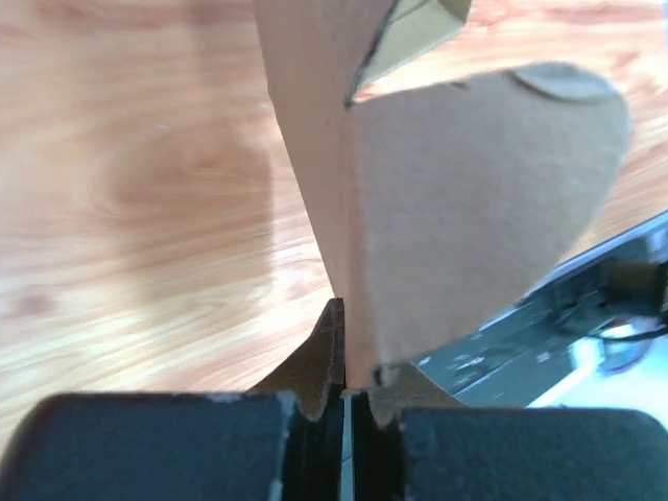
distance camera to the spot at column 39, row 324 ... 249 mm
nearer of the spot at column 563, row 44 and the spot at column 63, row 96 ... the spot at column 63, row 96
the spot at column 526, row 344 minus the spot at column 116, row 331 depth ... 162 mm
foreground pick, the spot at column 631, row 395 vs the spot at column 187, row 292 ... the spot at column 187, row 292
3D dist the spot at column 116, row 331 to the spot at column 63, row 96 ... 134 mm
